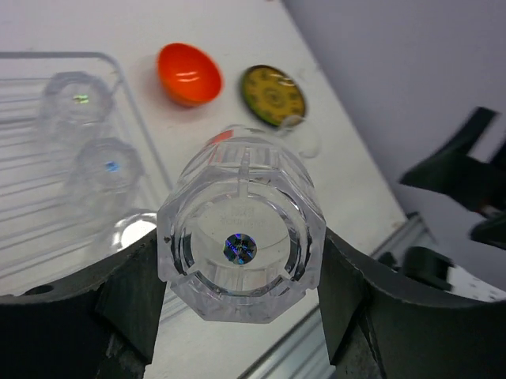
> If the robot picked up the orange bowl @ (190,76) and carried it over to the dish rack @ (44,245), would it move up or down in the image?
down
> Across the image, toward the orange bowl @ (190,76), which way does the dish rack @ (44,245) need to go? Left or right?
right
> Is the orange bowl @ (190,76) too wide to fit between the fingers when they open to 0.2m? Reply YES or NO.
NO
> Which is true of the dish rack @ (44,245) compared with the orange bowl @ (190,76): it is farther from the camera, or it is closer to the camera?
closer
